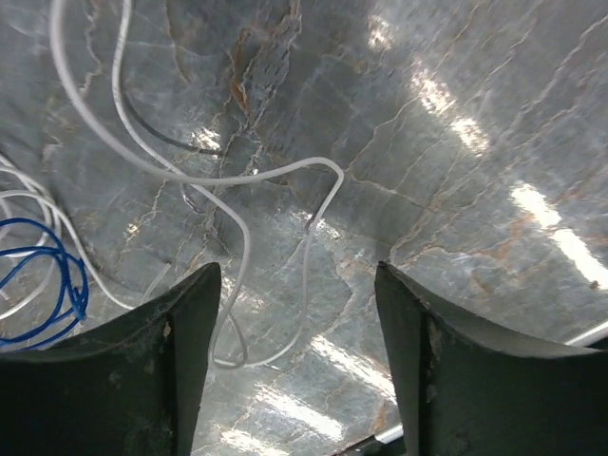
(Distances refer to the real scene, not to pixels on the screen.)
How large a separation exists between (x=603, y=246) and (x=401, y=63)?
11.4 cm

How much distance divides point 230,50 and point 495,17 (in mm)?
80

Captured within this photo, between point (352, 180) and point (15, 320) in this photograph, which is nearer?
point (352, 180)

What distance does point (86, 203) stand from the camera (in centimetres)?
14.6

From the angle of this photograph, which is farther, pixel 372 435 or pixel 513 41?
pixel 372 435

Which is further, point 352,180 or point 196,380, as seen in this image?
point 352,180

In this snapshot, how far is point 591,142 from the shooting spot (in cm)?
12.7

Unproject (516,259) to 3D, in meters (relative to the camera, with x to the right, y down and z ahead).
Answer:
(0.090, 0.013, 0.154)

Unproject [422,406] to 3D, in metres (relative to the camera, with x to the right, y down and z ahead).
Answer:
(0.031, 0.046, 0.095)

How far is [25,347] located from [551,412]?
23.4cm

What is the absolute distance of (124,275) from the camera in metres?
0.17

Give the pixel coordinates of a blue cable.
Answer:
[64, 274]

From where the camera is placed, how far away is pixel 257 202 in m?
0.14

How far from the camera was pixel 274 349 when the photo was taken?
0.620 feet

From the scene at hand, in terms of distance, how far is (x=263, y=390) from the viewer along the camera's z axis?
208mm

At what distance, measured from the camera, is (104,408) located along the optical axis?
62 mm

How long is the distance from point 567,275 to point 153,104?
17.9 cm

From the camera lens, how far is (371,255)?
0.15m
